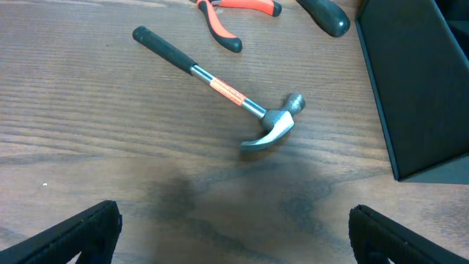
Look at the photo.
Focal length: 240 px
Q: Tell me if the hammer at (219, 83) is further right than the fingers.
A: nope
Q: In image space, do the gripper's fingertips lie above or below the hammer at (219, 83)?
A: below
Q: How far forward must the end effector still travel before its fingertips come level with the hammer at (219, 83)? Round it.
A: 13 centimetres
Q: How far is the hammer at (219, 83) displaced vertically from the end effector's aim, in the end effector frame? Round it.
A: up 2 centimetres
